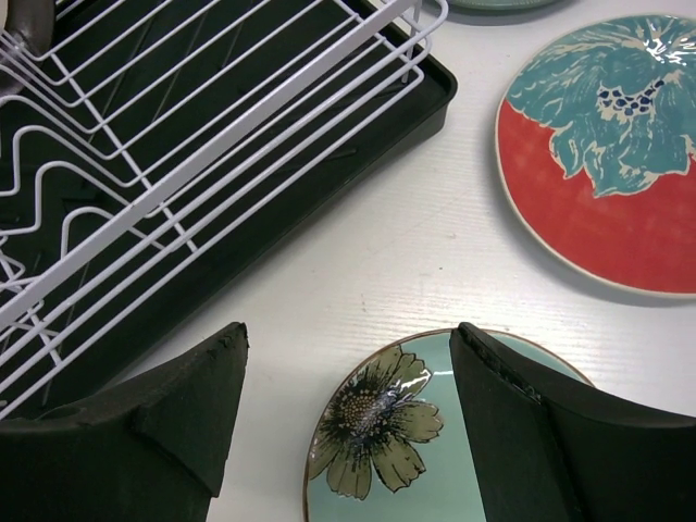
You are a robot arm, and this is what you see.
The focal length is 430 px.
Query: Where along the depth axis is point (215, 262), counting from the camera? Answer in a sentence.
Result: In this image, the depth of point (215, 262) is roughly 29.0 centimetres.
Query: Tell me how far into the scene point (509, 140) sits, measured from the camera. Answer in a sentence.
Result: The depth of point (509, 140) is 30.8 centimetres.
Query: If I'm looking through this camera, how far away is point (449, 126)? Answer in a sentence.
Result: Point (449, 126) lies at roughly 33.8 centimetres from the camera.
Query: Estimate depth: point (168, 103). Answer in a sentence.
Result: The scene depth at point (168, 103) is 33.0 centimetres.
Query: Depth to point (349, 185), please. Answer in a sentence.
Result: The distance from the camera to point (349, 185) is 30.0 centimetres.
